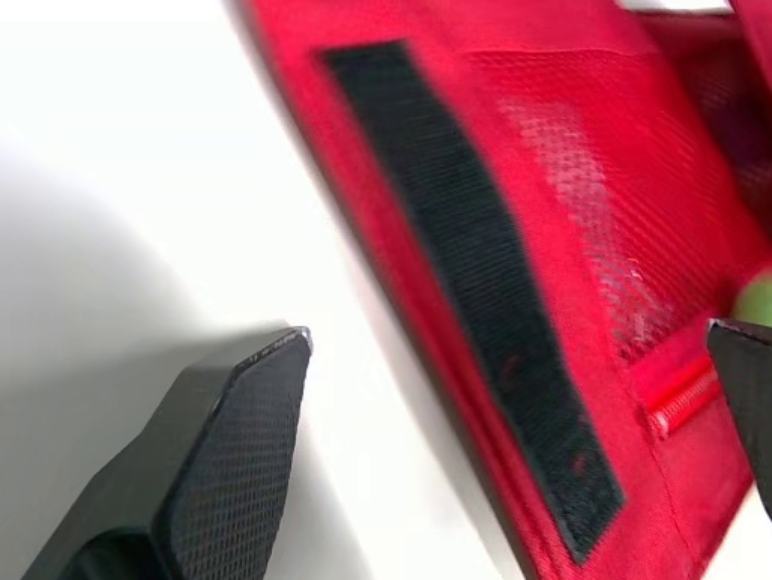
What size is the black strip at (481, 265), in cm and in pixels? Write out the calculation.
True span ≈ 10.9 cm
Opposite edges: (371, 46), (609, 521)
Span in pixels = √((609 - 371)² + (521 - 46)²) = 531 px
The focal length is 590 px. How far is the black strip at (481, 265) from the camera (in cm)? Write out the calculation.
Depth = focal length · true span / span in pixels = 590 · 10.9 / 531 = 12.1 cm
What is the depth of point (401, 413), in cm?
10.7
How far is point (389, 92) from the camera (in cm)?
12.1
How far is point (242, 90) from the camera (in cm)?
11.3
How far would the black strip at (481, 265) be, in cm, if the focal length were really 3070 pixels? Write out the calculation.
Depth = focal length · true span / span in pixels = 3070 · 10.9 / 531 = 63.0 cm
